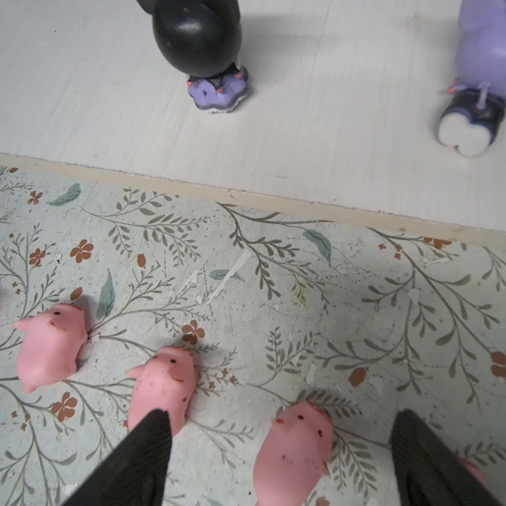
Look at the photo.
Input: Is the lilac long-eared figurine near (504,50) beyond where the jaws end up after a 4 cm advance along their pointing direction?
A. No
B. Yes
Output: B
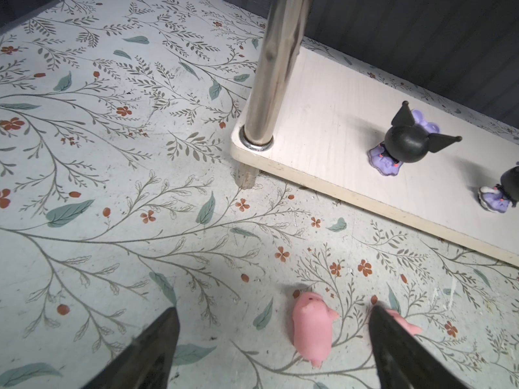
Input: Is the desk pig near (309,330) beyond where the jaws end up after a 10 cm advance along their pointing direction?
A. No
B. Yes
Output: A
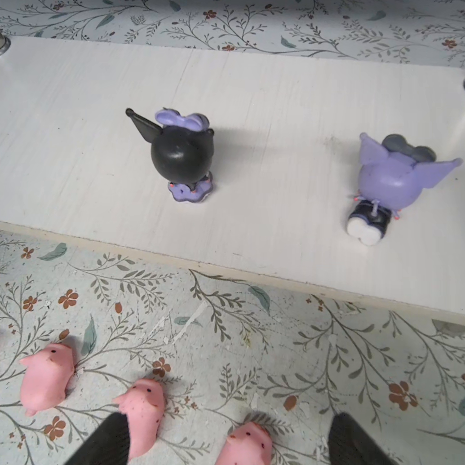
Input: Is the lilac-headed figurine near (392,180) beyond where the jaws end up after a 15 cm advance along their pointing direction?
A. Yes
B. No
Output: B
